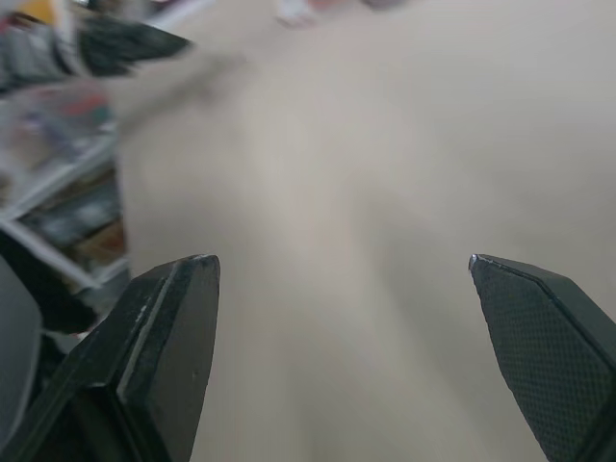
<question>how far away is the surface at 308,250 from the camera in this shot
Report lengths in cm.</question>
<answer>19.9cm</answer>
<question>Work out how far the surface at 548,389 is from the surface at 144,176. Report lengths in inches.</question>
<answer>13.2in</answer>
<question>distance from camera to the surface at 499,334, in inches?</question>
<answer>3.4in</answer>
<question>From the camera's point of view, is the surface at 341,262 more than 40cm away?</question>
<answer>no</answer>
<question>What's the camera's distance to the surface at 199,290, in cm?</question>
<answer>8.1cm</answer>
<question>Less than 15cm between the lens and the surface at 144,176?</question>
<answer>no</answer>
